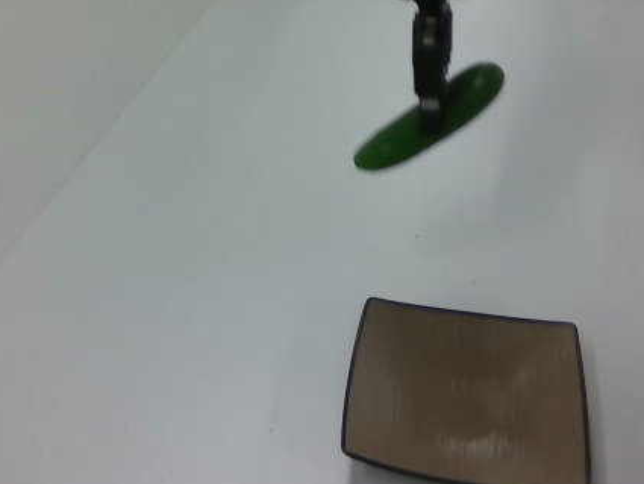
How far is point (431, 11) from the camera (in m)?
0.822
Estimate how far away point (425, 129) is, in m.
0.882
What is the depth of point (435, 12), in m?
0.821
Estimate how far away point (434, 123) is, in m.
0.870
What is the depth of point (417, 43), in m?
0.810
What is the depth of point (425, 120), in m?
0.871
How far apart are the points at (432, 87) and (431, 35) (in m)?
0.050
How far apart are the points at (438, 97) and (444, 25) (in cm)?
6.8
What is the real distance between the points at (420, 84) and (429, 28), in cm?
5.2
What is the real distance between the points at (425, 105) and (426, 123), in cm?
1.8
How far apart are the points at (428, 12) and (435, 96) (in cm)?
8.0
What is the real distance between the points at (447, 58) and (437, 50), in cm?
4.4
